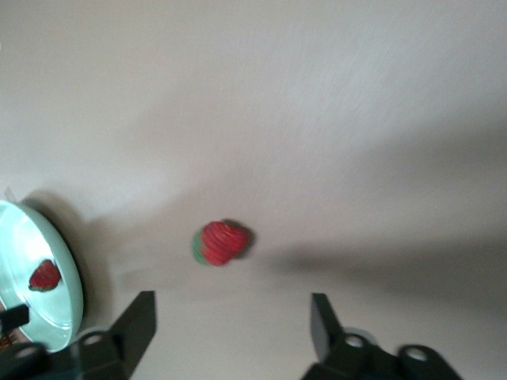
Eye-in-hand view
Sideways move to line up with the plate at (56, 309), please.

left by 0.258 meters

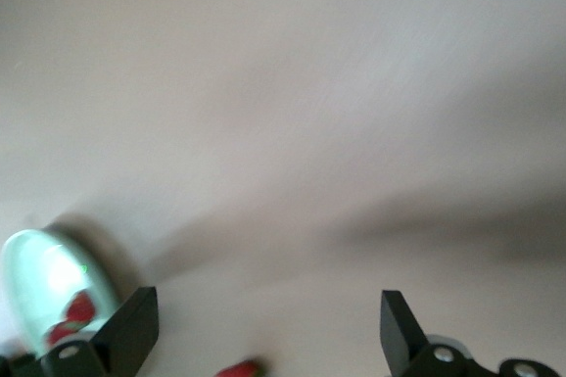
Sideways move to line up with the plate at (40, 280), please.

left by 0.294 meters

